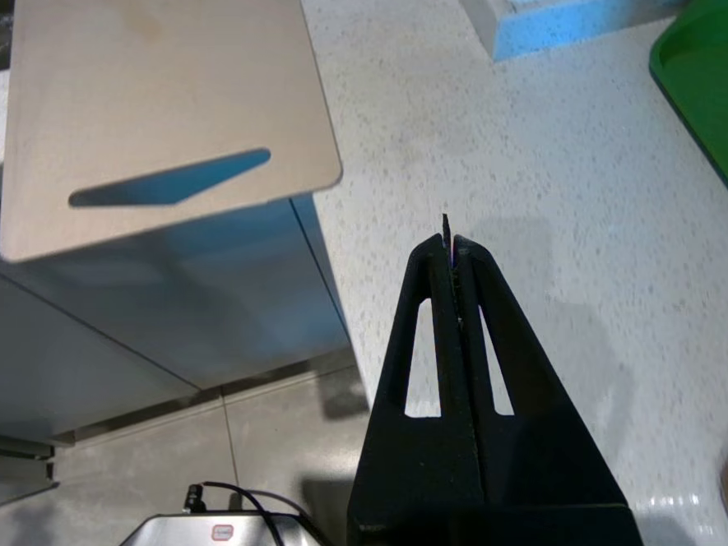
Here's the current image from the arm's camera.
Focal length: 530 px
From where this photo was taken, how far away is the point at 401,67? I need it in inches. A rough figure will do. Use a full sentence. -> Seen from the camera, the point at 401,67 lies at a depth of 17 in.
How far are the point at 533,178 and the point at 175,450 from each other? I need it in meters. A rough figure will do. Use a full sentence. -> Between the point at 533,178 and the point at 175,450, the distance is 1.03 m.
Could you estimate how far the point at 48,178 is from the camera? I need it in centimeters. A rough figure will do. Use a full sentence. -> The camera is separated from the point at 48,178 by 42 cm.
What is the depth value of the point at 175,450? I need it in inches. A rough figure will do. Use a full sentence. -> Relative to the camera, the point at 175,450 sits at a depth of 45 in.
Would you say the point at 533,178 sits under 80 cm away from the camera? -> yes
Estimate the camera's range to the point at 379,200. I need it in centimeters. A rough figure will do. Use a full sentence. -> The range from the camera to the point at 379,200 is 39 cm.
